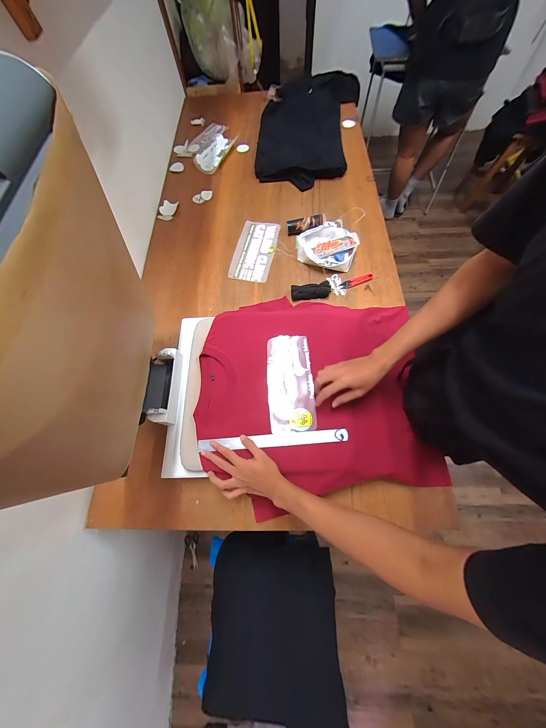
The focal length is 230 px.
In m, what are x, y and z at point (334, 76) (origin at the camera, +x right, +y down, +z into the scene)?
(0.324, -1.524, 1.238)

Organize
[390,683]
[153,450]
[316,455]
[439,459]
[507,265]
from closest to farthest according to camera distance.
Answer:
[507,265] < [316,455] < [439,459] < [153,450] < [390,683]

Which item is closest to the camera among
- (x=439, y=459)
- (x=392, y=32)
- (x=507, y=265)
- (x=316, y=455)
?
(x=507, y=265)

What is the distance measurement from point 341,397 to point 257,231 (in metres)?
0.730

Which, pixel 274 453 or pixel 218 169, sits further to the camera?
pixel 218 169

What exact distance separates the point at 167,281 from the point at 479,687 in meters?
2.026

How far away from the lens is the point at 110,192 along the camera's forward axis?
2.777 feet

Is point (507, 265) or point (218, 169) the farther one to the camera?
point (218, 169)

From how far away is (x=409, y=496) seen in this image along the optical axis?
55.2 cm

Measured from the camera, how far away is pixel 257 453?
497 millimetres

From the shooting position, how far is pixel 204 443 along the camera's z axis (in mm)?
523

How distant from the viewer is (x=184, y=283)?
834 mm

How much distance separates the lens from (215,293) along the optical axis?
0.800m

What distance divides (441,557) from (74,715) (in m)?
1.582

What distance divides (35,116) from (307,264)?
687mm

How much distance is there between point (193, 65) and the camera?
1.210 m

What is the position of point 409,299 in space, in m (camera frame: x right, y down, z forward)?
(0.980, -0.460, 1.680)

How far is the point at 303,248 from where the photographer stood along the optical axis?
85.5 cm

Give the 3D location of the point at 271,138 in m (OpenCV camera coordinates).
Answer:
(-0.005, -1.012, 1.047)

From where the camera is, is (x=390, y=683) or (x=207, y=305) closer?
(x=207, y=305)

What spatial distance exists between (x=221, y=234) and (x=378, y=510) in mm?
1012

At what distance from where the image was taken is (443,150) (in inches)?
65.76

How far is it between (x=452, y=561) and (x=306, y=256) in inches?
32.07
